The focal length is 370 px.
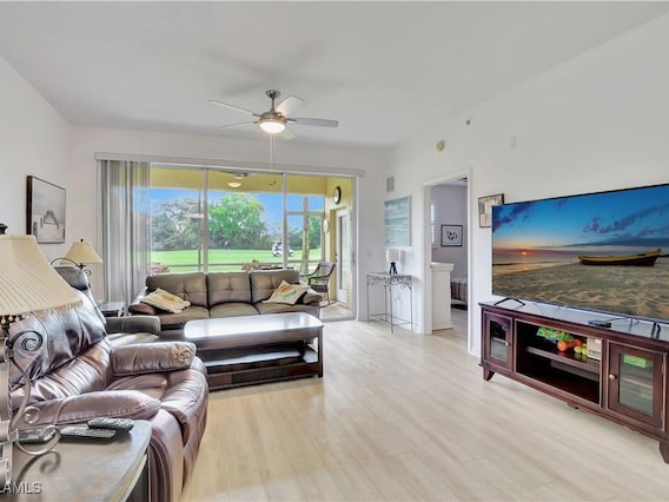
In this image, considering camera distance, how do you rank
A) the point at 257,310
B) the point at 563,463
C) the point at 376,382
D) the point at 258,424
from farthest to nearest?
1. the point at 257,310
2. the point at 376,382
3. the point at 258,424
4. the point at 563,463

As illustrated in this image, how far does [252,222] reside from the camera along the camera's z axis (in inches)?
227

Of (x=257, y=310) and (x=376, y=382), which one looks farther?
(x=257, y=310)

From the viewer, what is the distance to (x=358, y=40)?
271 cm

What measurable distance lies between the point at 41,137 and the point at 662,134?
5.32 metres

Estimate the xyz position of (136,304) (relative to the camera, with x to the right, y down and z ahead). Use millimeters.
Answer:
(-2141, 578, 3990)

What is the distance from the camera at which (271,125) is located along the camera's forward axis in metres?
3.39

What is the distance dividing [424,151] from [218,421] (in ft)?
13.4

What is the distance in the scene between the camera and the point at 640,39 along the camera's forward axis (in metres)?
2.59

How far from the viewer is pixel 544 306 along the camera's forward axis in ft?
10.4

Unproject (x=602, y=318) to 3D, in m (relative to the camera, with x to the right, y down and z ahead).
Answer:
(1.95, 0.49, 2.67)

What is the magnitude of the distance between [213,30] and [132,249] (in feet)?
11.0

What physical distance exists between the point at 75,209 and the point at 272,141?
2699 millimetres

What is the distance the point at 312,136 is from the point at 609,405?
434cm

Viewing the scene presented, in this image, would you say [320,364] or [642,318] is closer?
[642,318]

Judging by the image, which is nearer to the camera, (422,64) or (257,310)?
(422,64)

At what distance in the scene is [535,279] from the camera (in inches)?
123

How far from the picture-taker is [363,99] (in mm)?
3860

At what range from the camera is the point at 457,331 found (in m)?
5.32

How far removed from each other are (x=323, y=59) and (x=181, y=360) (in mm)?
2496

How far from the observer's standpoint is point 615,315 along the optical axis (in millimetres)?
2545

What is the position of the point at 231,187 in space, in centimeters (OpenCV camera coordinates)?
(-156, -95, 558)

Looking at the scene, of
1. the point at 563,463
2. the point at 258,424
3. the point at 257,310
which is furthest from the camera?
the point at 257,310
